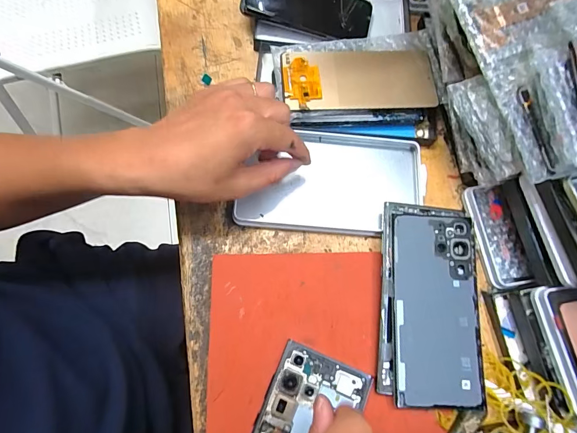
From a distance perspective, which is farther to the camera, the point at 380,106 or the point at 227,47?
the point at 227,47

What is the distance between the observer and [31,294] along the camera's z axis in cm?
35.1

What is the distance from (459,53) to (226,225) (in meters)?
0.276

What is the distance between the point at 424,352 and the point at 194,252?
21.9 cm

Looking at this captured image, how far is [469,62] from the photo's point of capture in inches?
12.59

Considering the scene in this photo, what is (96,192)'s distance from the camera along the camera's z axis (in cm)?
25.8

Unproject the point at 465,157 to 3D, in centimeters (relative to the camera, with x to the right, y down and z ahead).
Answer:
(16.8, -5.6, 32.4)

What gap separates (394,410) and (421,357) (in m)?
0.049

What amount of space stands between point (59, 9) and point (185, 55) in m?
0.594

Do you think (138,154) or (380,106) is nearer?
(138,154)

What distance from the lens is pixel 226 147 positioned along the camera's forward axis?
24.7 centimetres

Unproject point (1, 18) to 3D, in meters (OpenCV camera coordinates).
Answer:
(-0.597, -0.411, 0.709)

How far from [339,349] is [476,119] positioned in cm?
22.7

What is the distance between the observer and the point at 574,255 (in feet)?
0.862

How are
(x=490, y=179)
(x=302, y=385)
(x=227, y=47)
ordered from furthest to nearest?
(x=227, y=47) → (x=490, y=179) → (x=302, y=385)

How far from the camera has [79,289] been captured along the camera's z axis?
38.4 centimetres

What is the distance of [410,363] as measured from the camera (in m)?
0.282

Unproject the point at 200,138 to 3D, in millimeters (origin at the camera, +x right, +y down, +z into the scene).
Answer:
(-64, -56, 248)

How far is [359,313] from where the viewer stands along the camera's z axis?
30.3 cm

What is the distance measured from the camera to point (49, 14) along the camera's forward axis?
73.4cm

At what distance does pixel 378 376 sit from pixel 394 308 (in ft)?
0.188

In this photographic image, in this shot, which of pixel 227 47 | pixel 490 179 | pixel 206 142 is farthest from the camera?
pixel 227 47

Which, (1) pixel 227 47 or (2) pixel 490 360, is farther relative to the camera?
(1) pixel 227 47
